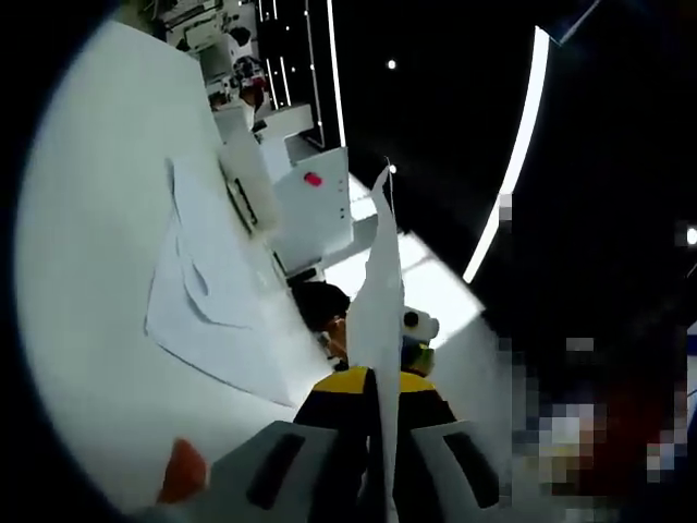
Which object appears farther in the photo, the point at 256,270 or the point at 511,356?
the point at 511,356

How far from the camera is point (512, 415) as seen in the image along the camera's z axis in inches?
75.33

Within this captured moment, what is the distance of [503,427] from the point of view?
182.7cm

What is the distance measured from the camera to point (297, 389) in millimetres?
420

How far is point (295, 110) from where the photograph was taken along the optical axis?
4.843 meters

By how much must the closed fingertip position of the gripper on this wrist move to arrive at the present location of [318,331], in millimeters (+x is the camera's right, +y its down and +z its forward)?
(-355, 449, 1479)

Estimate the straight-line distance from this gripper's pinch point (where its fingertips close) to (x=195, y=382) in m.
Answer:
0.146

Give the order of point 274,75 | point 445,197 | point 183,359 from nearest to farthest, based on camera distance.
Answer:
point 183,359
point 445,197
point 274,75

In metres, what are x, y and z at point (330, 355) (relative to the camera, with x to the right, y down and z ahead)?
(-0.277, 0.691, 1.610)

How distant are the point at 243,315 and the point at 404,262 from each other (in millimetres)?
3244

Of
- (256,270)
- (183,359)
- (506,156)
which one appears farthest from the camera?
(506,156)

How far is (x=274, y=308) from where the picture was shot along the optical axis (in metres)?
0.658

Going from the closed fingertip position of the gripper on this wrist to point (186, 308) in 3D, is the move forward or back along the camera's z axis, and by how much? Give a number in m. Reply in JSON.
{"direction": "forward", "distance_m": 0.048}

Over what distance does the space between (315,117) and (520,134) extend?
551.3 cm

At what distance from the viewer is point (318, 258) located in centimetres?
184.9

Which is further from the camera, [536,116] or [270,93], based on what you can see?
[270,93]

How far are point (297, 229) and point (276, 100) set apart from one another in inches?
256.57

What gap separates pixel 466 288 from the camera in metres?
3.159

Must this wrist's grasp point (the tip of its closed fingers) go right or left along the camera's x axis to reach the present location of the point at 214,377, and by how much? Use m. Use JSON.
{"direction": "left", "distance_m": 0.144}

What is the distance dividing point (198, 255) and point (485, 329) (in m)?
3.209

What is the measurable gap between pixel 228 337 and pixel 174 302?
106mm

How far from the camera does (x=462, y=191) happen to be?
8.966 ft

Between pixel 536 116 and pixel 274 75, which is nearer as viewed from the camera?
pixel 536 116

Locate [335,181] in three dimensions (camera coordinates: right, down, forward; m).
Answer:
(-0.193, -0.501, 1.337)

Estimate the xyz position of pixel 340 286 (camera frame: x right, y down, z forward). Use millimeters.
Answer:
(-385, 321, 3238)

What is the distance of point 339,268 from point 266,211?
2.596 meters

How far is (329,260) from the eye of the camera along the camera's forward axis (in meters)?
3.517
